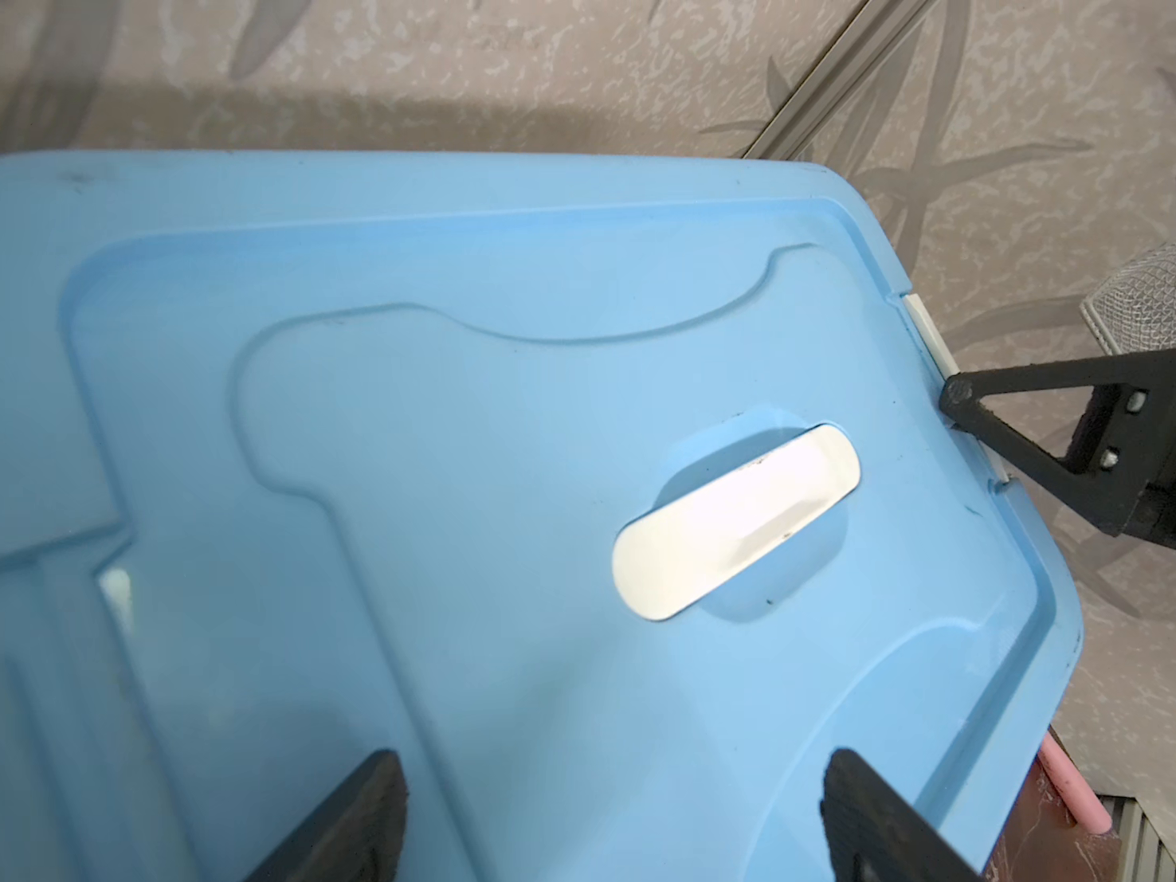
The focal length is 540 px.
Operator: To slide the white handle toward the blue lid, which way do I push it, right or left, from the camera's view?
(a) right (b) left
Robot: (b) left
Operator: Starting your eye at the blue lid in the image and moving it to the white handle, does your gaze move left or right?
(a) left (b) right
Robot: (b) right
